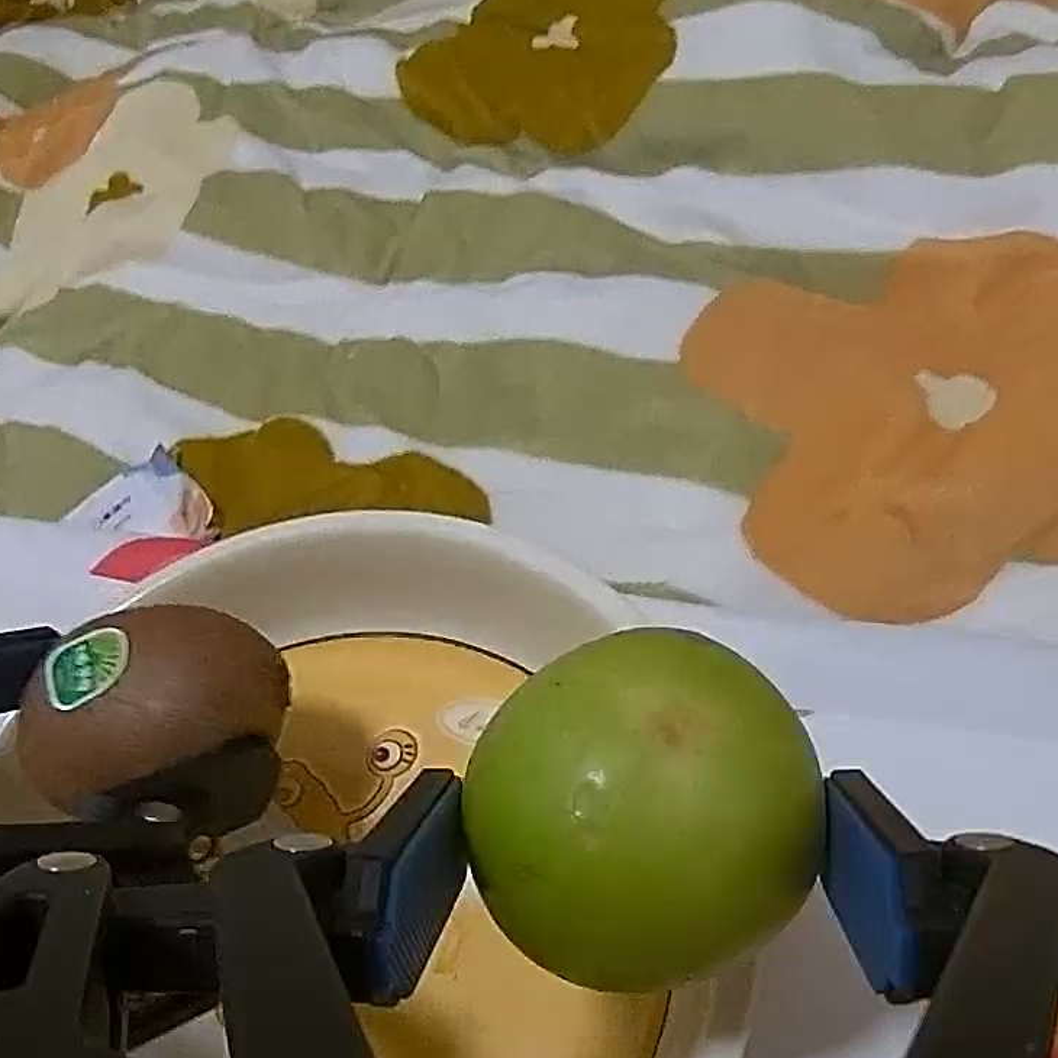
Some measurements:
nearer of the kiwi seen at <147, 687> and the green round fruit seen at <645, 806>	green round fruit
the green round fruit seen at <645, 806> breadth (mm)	45
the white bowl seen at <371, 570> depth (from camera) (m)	0.257
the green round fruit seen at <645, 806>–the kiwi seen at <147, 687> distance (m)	0.124
